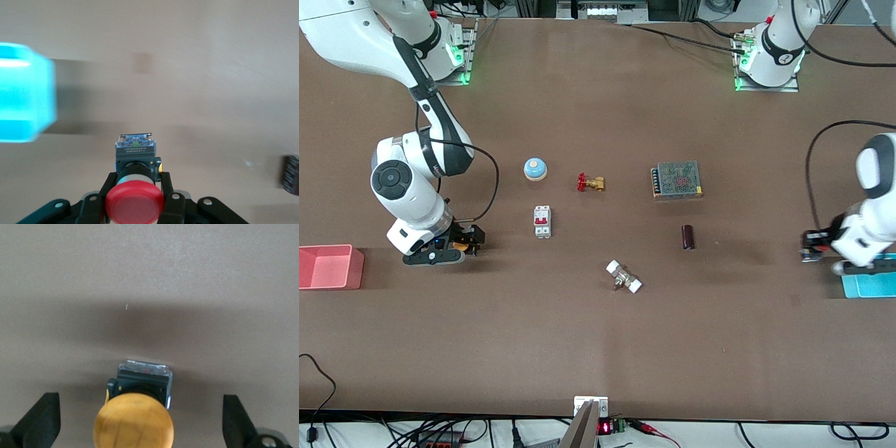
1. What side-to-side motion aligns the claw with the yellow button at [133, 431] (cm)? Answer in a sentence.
It's 0.3 centimeters left.
